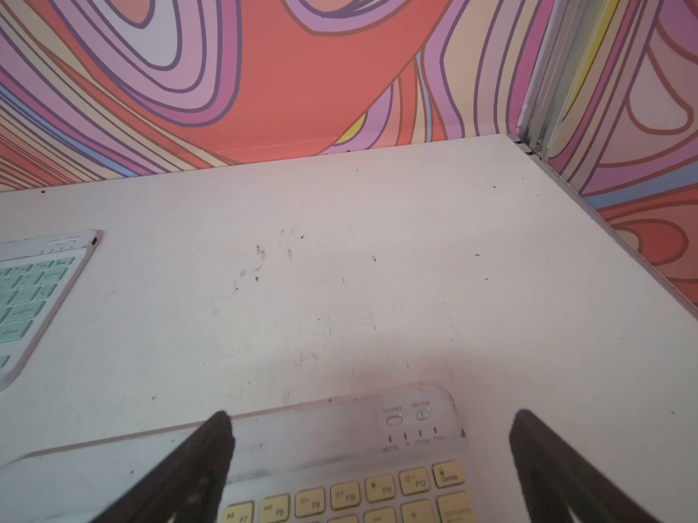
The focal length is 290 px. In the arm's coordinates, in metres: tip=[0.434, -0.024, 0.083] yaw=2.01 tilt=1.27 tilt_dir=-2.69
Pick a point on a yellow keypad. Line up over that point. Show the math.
Yellow keypad: pixel (380, 485)
Where the gripper would land: (375, 482)
Error right in the picture ≈ 0.001 m
Error up in the picture ≈ -0.002 m
Picture right, in the arm's axes = (cos(yaw), sin(yaw)) = (cos(2.01), sin(2.01)) = (-0.425, 0.905)
Picture up, in the arm's axes = (-sin(yaw), cos(yaw)) = (-0.905, -0.425)
Move = error right × picture right + error up × picture up = 0.001 × (-0.425, 0.905) + (-0.002) × (-0.905, -0.425) = (0.001, 0.002) m
New position = tip + move = (0.434, -0.024) + (0.001, 0.002) = (0.435, -0.022) m
Distance to move = √(0.001² + 0.002²) = 0.002 m
Lined up already (within 0.02 m)? 0.002 < 0.02, so yes
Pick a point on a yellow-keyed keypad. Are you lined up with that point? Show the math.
Yellow-keyed keypad: pixel (310, 500)
Where the gripper would land: (375, 482)
Error right in the picture ≈ -0.031 m
Error up in the picture ≈ -0.007 m
Picture right, in the arm's axes = (cos(yaw), sin(yaw)) = (cos(2.01), sin(2.01)) = (-0.425, 0.905)
Picture up, in the arm's axes = (-sin(yaw), cos(yaw)) = (-0.905, -0.425)
Move = error right × picture right + error up × picture up = -0.031 × (-0.425, 0.905) + (-0.007) × (-0.905, -0.425) = (0.020, -0.025) m
New position = tip + move = (0.434, -0.024) + (0.020, -0.025) = (0.454, -0.049) m
Distance to move = √(0.020² + (-0.025)²) = 0.032 m
Lined up (within 0.02 m)? 0.032 ≥ 0.02, so no
